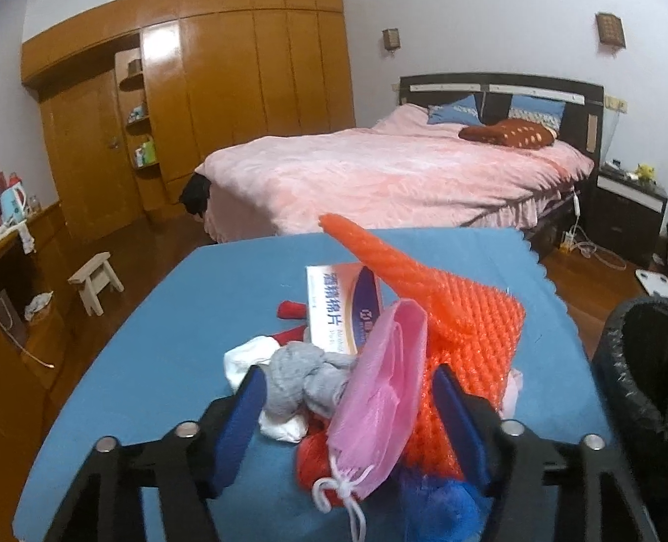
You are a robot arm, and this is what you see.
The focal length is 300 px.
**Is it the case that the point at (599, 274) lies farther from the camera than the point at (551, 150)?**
no

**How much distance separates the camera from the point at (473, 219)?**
77.5 cm

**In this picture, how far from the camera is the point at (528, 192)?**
93.1 cm

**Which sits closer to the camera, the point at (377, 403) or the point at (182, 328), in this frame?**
the point at (377, 403)

